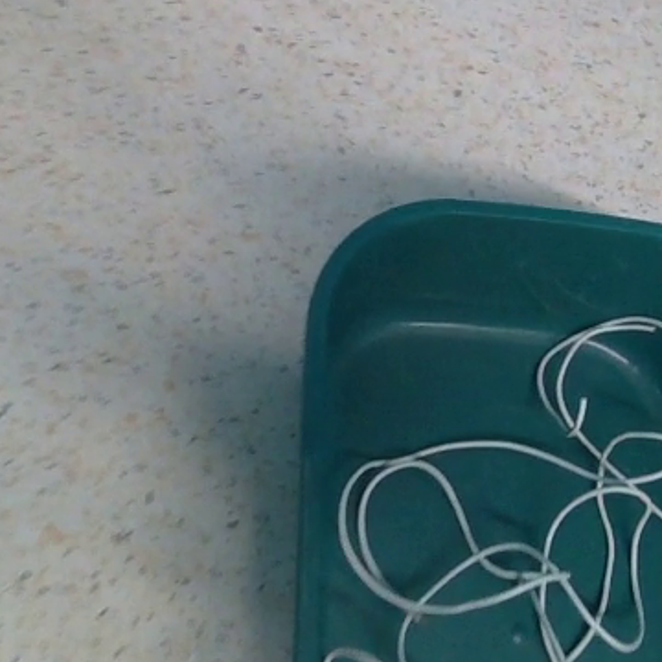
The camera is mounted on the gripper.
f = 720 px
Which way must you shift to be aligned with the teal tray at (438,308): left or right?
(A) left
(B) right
B
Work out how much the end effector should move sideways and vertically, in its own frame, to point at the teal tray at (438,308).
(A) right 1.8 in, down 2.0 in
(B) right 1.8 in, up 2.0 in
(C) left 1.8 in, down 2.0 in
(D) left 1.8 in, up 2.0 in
A
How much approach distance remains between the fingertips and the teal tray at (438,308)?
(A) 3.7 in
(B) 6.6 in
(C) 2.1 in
B
